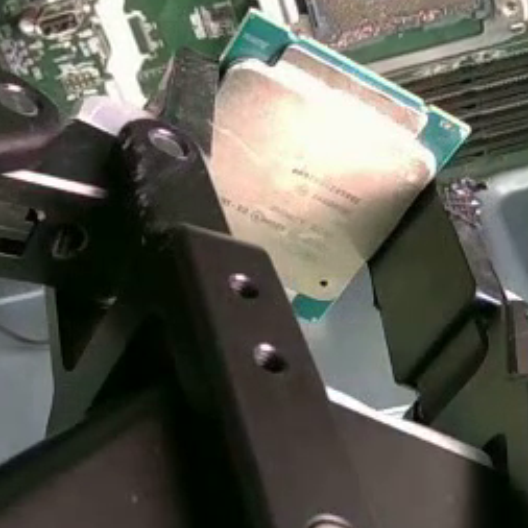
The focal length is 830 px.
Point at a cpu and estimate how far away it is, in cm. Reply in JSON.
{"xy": [322, 176], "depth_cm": 14.7}
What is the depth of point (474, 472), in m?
0.088
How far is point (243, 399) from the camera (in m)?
0.074
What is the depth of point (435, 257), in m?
0.137
